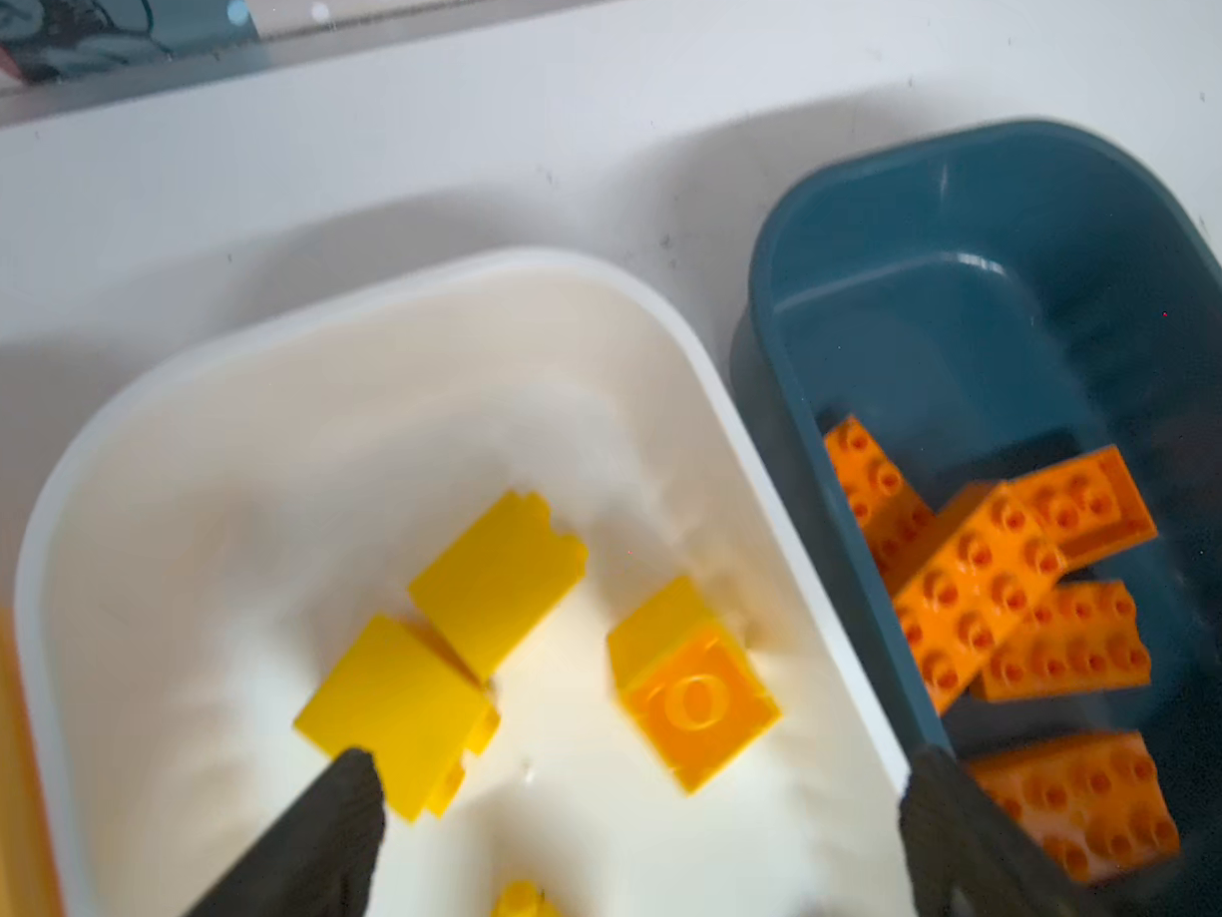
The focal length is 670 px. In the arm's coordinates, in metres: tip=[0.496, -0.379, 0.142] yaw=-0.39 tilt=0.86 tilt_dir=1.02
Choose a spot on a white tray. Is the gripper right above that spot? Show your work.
White tray: pixel (221, 452)
Where the gripper would land: (566, 725)
Gap right in the image ~ -0.097 m
Gap up in the image ~ 0.065 m
Image right, in the arm's axes = (cos(yaw), sin(yaw)) = (cos(-0.39), sin(-0.39)) = (0.925, -0.380)
Image up, in the arm's axes = (-sin(yaw), cos(yaw)) = (0.380, 0.925)
Move = gap right * image right + gap up * image up = -0.097 * (0.925, -0.380) + 0.065 * (0.380, 0.925) = (-0.065, 0.097) m
New position = tip + move = (0.496, -0.379) + (-0.065, 0.097) = (0.431, -0.282) m
Length of the move = sqrt((-0.065)**2 + 0.097**2) = 0.117 m
Lined up (within 0.02 m)? 0.117 >= 0.02, so no
